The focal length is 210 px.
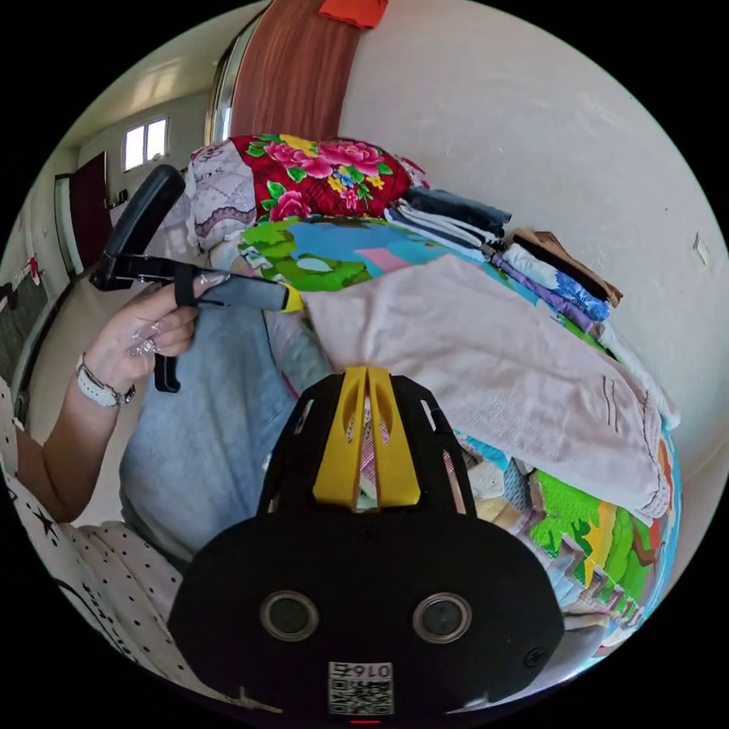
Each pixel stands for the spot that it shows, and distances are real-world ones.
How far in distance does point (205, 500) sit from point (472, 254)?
0.852 metres

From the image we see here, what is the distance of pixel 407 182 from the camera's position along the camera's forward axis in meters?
0.705

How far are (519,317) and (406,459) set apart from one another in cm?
32.4

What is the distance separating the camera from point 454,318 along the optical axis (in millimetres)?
248

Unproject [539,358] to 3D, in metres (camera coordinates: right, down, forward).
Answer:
(0.225, -0.016, 0.224)

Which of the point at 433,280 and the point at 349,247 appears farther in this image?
the point at 349,247

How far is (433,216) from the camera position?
22.98 inches

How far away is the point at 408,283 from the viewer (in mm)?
285

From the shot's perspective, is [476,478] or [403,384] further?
[476,478]

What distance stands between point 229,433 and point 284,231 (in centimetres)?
46.2

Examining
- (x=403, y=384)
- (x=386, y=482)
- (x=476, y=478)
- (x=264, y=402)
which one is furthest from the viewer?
(x=264, y=402)

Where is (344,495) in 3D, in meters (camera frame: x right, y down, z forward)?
(-0.007, 0.038, 0.058)

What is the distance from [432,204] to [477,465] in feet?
2.504

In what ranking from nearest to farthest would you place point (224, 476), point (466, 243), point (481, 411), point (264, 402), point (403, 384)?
point (403, 384) → point (481, 411) → point (224, 476) → point (264, 402) → point (466, 243)

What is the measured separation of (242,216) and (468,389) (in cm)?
61.6

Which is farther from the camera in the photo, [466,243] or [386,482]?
[466,243]

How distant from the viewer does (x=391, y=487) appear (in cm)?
6.1

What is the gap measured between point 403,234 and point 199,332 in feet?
2.104

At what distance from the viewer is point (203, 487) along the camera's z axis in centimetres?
19.8

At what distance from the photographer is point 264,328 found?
0.304 meters

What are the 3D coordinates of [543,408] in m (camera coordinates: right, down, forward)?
(0.181, 0.040, 0.172)

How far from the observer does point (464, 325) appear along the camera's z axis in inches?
9.52

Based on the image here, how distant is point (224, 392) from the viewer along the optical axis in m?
0.235
